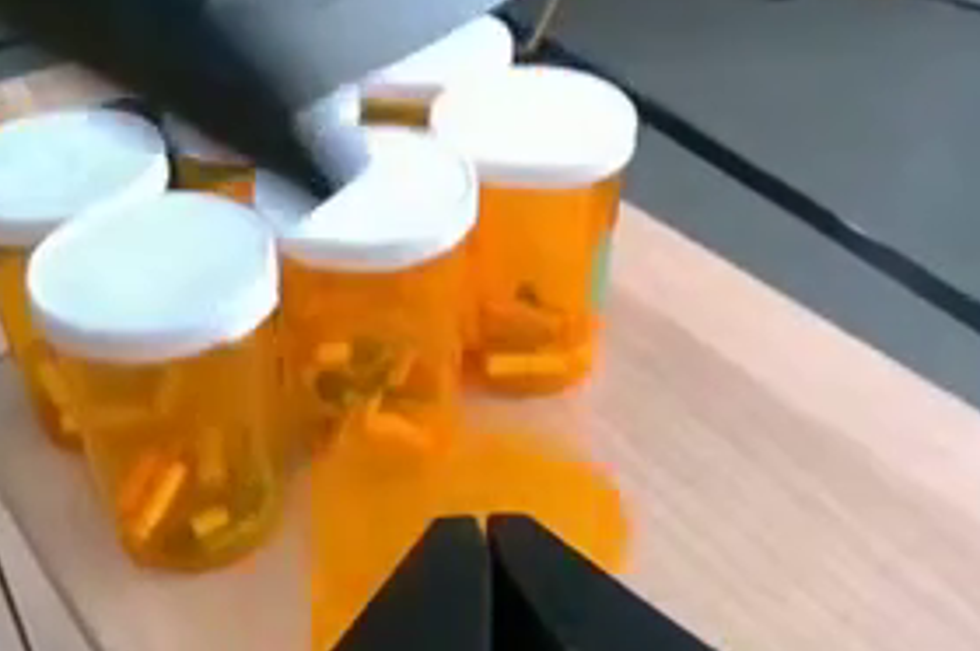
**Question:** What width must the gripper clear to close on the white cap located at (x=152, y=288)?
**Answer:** 4.3cm wide.

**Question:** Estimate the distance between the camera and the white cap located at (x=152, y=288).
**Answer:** I'd say 19.8cm.

